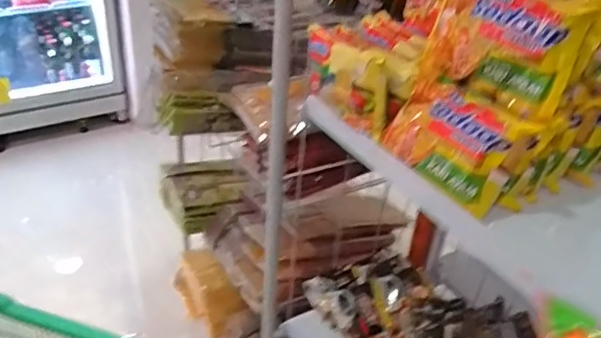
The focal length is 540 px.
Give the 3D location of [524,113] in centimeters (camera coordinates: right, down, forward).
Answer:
(19.4, -4.8, 46.9)

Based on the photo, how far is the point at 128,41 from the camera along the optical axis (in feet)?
7.037

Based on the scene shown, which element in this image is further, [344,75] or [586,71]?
[344,75]

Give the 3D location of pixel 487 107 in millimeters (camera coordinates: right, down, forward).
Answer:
(167, -55, 483)

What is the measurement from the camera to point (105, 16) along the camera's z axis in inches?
82.00

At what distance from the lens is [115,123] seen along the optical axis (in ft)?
7.605

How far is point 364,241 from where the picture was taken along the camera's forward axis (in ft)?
3.225

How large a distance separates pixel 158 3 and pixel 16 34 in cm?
142.3

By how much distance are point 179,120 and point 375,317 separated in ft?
1.470

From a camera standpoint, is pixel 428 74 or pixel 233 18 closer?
pixel 428 74

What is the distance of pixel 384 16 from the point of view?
67.1 centimetres

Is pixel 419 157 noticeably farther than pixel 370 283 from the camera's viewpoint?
No

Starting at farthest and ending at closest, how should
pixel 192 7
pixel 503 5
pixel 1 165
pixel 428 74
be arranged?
pixel 1 165
pixel 192 7
pixel 428 74
pixel 503 5

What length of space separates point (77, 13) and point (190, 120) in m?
1.557

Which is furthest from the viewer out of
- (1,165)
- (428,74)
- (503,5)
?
(1,165)

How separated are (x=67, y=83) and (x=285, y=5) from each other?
1824mm

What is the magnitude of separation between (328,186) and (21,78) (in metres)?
1.921

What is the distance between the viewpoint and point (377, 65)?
534mm

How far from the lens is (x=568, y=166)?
1.778 feet

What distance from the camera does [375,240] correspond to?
0.994m

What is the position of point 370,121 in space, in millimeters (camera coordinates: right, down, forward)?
(74, -50, 566)

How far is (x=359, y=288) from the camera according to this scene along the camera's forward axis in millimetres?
895

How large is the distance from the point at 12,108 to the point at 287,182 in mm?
1621
